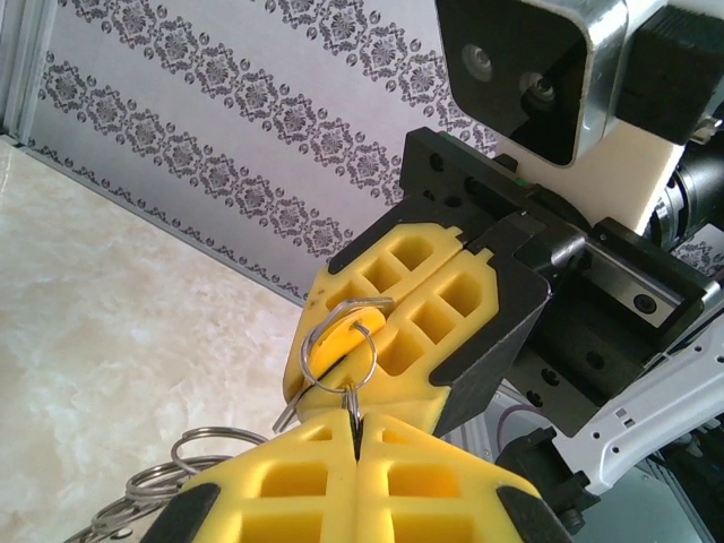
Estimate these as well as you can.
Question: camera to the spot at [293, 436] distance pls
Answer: Approx. 8.0 centimeters

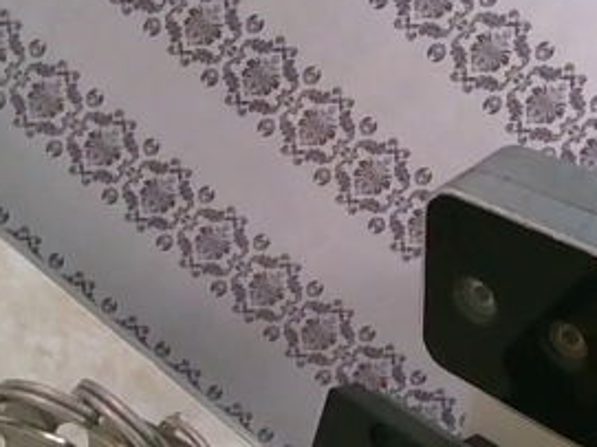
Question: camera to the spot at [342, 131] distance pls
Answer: Approx. 68.9 centimeters

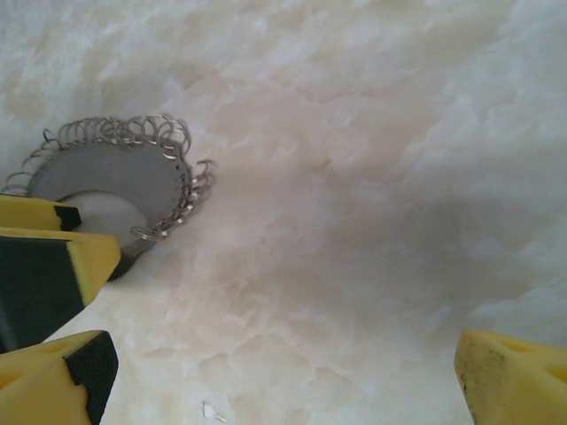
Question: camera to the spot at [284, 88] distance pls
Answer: Approx. 24.4 centimeters

